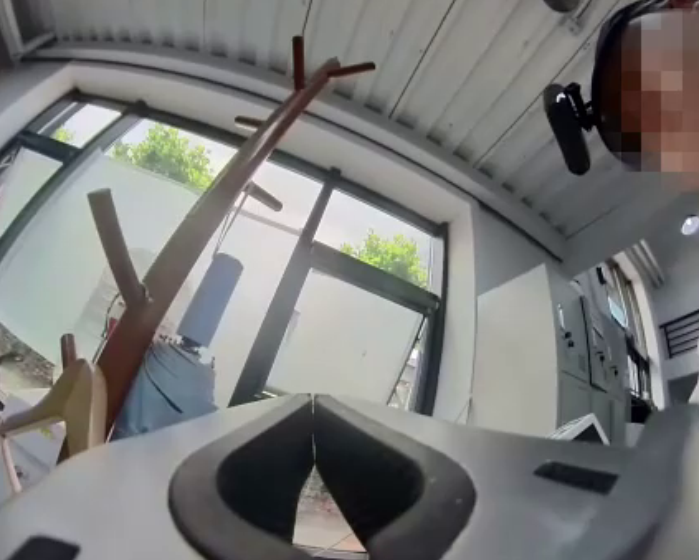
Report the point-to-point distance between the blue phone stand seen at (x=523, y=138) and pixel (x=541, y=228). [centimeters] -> This photo doesn't show any blue phone stand.
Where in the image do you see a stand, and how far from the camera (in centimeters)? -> (x=205, y=223), 20 centimetres
